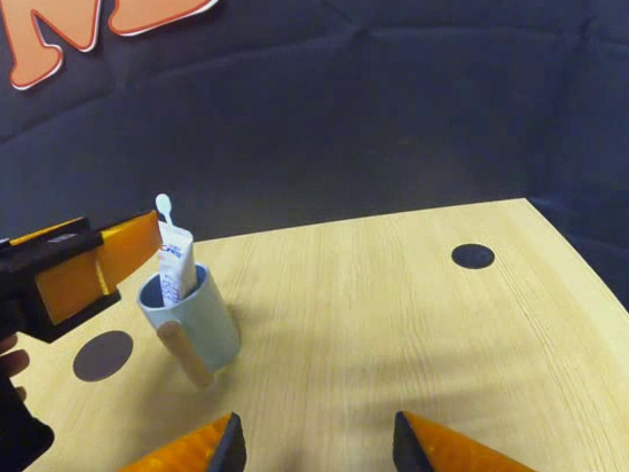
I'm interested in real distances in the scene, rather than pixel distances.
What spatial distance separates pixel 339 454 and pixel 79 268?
22.5 centimetres

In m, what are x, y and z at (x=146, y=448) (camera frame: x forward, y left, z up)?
(0.250, 0.151, -0.211)

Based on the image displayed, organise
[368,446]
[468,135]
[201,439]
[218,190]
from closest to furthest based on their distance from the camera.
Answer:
[201,439] < [368,446] < [468,135] < [218,190]

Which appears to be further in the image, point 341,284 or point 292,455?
point 341,284

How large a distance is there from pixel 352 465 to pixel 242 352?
0.175 metres

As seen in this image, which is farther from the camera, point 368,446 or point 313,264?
point 313,264

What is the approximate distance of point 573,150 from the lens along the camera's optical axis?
1.380 ft

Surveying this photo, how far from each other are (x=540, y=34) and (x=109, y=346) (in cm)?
70.1

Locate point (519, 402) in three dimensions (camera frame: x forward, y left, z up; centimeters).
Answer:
(22.6, -16.1, -14.3)

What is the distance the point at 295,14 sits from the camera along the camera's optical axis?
0.356 m

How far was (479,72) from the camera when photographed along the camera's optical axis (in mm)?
381

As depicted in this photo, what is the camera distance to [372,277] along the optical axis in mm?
411

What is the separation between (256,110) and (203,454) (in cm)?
43.3

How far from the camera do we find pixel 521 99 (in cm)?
39.3

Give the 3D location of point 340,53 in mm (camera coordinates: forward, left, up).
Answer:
(387, -32, 247)

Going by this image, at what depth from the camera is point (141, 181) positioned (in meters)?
0.519

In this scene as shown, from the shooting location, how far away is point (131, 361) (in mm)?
360

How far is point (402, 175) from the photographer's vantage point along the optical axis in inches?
19.19

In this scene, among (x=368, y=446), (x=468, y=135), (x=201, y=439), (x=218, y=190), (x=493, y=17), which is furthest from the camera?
(x=218, y=190)

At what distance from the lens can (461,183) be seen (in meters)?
0.485

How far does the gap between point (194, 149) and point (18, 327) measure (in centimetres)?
40.7

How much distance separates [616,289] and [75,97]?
91.8 cm
